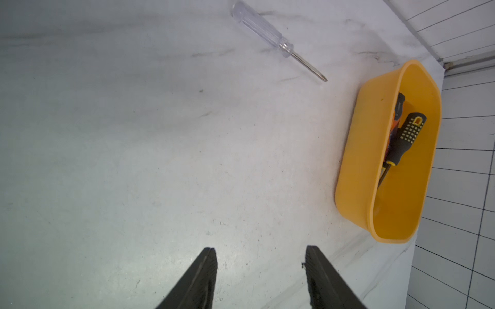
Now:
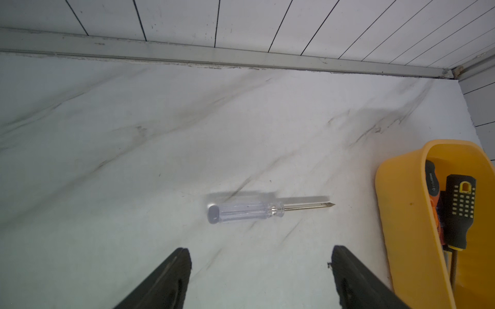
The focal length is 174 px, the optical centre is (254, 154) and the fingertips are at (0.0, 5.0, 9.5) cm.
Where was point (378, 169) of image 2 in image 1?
[364, 84]
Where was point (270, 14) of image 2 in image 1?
out of view
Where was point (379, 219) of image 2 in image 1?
[350, 120]
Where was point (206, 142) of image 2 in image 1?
out of view
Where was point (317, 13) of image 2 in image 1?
out of view
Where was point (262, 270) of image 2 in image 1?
[259, 89]
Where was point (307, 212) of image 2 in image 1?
[305, 73]
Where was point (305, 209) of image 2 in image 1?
[306, 68]
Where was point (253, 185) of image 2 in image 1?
[273, 20]
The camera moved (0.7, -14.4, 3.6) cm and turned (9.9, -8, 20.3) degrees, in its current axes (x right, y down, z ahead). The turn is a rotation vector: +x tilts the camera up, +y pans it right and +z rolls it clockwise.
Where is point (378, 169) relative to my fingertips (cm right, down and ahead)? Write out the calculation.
In image 1: (364, 84)
Lens distortion: small
Corrected for the turn = (364, 84) rotated by (-9.9, 8, -20.3) degrees = (363, 74)
Disparity in y = 74 − 169 = -95 px
Pixels from centre = 74 − 154 = -80 px
Depth = (focal length × move down − pixels from centre × move ahead) / disparity = (174 × (-14.4) − (-80) × 3.6) / (-95) = (-2505.6 − (-288)) / (-95) = -2217.6 / (-95) = 23.3 cm
Right of the camera = (x − centre x) × depth / focal length = (378 − 254) × 23.3 / 174 = 16.6 cm
Down from the camera = (y − centre y) × depth / focal length = (169 − 154) × 23.3 / 174 = 2.0 cm
From the fingertips = (right, down, depth) − fingertips = (16.6, 2.0, 23.3) − (0.0, 5.0, 9.5) = (16.6, -3.0, 13.8) cm
Between the fingers? no
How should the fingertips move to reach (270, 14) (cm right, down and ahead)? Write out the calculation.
In image 1: out of view, so can't triangulate
Depth ≈ 19.9 cm
Right of the camera ≈ 1.9 cm
Down from the camera ≈ -15.1 cm
From the fingertips = (right, down, depth) − fingertips = (1.9, -15.1, 19.9) − (0.0, 5.0, 9.5) = (1.9, -20.1, 10.4) cm
Between the fingers? no
